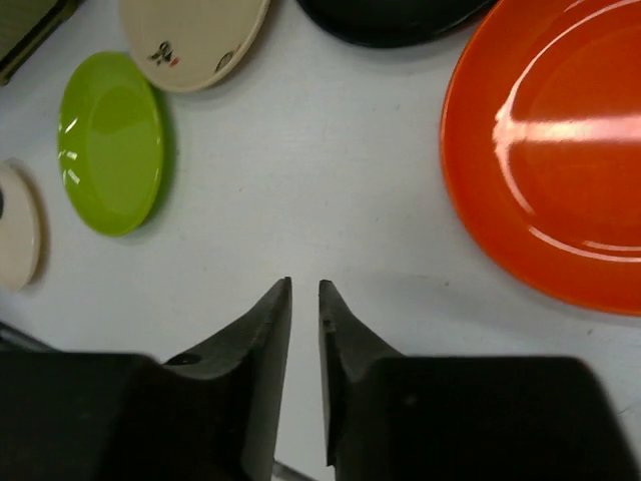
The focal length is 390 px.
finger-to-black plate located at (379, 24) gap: 14.0 cm
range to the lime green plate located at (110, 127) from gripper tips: 28.7 cm
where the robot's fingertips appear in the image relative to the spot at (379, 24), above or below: below
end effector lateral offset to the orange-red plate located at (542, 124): right by 10.4 cm
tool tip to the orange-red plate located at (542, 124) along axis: 7.0 cm
